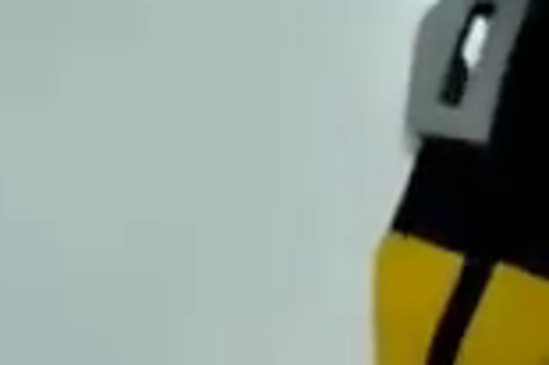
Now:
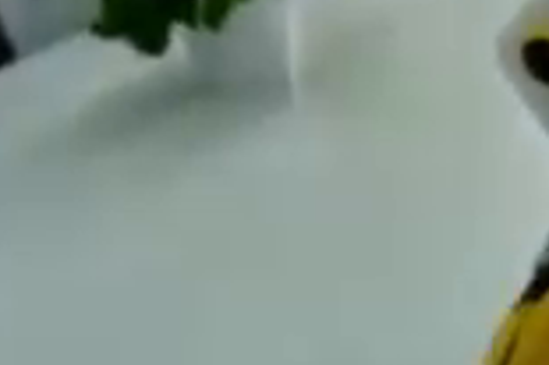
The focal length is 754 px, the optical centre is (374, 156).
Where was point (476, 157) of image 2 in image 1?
out of view
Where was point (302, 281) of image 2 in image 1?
[148, 37]
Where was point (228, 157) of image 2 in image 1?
out of view
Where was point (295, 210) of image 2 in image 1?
out of view
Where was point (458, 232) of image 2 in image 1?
out of view
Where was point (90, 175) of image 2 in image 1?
out of view
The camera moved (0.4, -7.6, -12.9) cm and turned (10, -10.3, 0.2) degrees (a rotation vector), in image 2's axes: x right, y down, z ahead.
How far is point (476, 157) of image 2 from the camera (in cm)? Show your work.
In image 1: out of view, so can't triangulate
Estimated depth ≈ 62.3 cm
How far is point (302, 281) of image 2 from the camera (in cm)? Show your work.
In image 1: (148, 37)
Lens distortion: too large to triangulate
Estimated depth ≈ 48.5 cm
